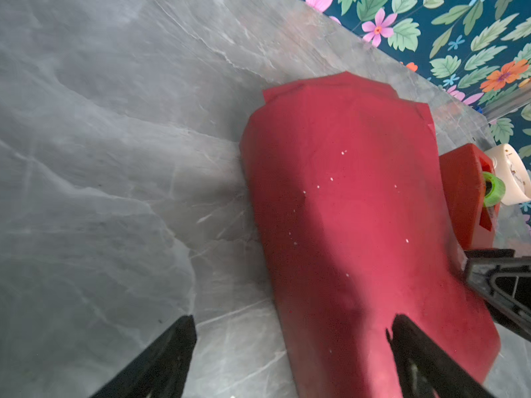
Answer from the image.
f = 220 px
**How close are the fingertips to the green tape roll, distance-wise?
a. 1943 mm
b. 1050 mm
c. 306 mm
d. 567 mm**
c

